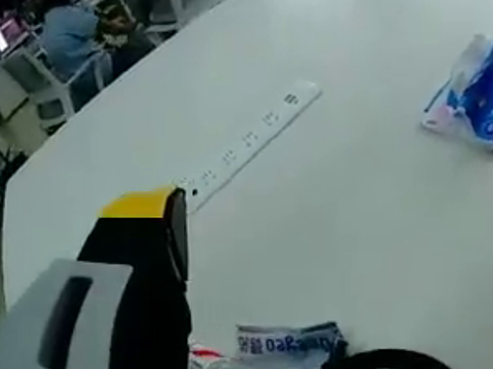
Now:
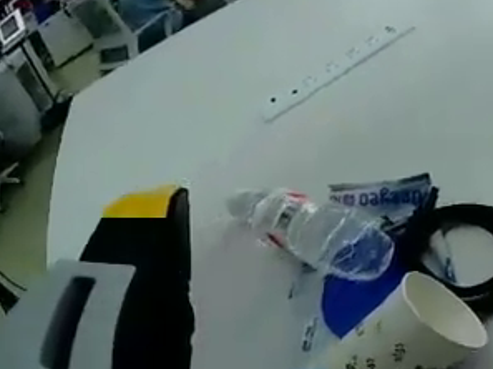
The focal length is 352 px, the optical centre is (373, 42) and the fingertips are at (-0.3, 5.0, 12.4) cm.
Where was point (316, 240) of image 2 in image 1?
out of view
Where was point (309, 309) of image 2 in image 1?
out of view
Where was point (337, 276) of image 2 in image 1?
out of view
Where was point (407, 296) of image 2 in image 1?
out of view
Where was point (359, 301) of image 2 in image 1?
out of view
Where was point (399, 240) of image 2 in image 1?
out of view
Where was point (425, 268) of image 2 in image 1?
out of view
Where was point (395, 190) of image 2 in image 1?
[301, 338]
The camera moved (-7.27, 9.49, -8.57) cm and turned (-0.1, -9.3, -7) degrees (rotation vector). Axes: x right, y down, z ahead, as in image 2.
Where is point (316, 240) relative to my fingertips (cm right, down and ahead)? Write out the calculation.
Match in image 1: out of view, so can't triangulate
Depth by eye ≈ 23.8 cm
Right of the camera ≈ -4.4 cm
Down from the camera ≈ 15.2 cm
Offset = (right, down, depth) - fingertips = (-4.4, 15.2, 23.8) - (-0.3, 5.0, 12.4) = (-4.1, 10.2, 11.4) cm
Between the fingers? no
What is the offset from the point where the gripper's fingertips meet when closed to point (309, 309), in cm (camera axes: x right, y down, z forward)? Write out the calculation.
Match in image 1: out of view, so can't triangulate
Depth by eye ≈ 22.2 cm
Right of the camera ≈ -5.2 cm
Down from the camera ≈ 21.7 cm
Offset = (right, down, depth) - fingertips = (-5.2, 21.7, 22.2) - (-0.3, 5.0, 12.4) = (-4.9, 16.7, 9.8) cm
Between the fingers? no
